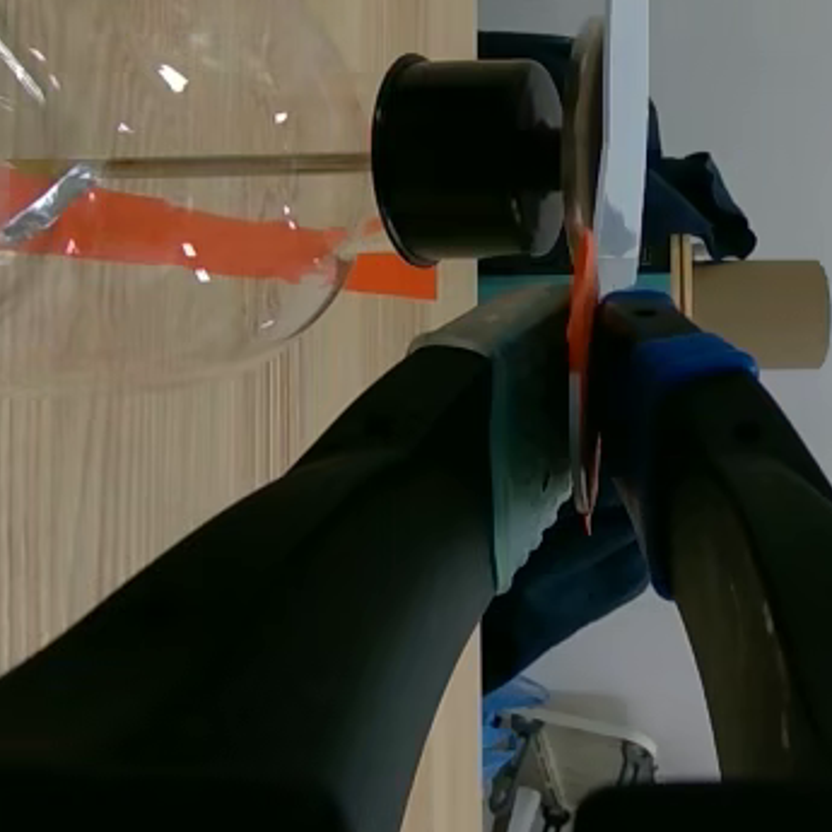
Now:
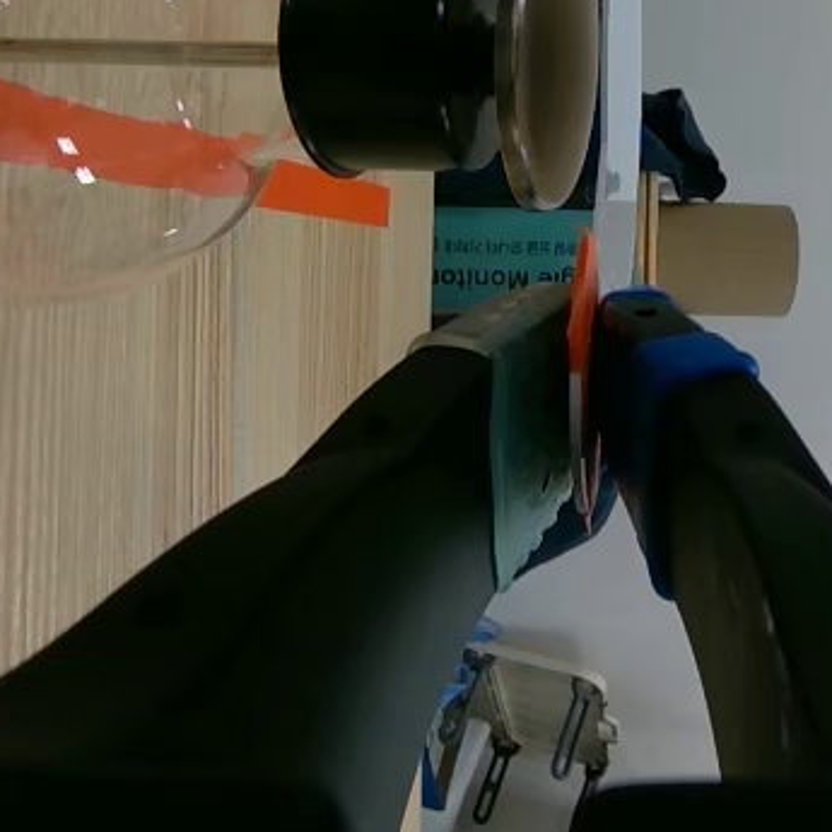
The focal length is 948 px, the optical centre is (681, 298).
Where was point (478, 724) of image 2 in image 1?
[528, 793]
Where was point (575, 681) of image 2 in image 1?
[624, 745]
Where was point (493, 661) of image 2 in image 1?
[541, 727]
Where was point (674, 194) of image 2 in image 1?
[706, 254]
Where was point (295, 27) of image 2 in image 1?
[385, 139]
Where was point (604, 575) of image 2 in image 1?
[650, 635]
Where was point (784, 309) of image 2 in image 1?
[819, 362]
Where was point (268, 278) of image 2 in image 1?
[332, 355]
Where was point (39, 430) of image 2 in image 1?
[139, 505]
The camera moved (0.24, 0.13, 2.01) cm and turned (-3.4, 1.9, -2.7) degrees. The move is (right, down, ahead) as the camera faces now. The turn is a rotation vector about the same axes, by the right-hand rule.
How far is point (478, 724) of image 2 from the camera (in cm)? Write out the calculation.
Same point in image 1: (528, 793)
Lens distortion: small
Corrected for the turn = (528, 793) rotated by (3.4, -1.9, 2.7) degrees = (479, 718)
Disparity in y = 718 − 724 = -6 px, too small to triangulate
Depth ≈ 230.5 cm
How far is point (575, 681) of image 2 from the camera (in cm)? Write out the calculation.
Same point in image 1: (624, 745)
Lens distortion: small
Corrected for the turn = (624, 745) rotated by (3.4, -1.9, 2.7) degrees = (575, 675)
Disparity in y = 675 − 681 = -6 px, too small to triangulate
Depth ≈ 202.1 cm
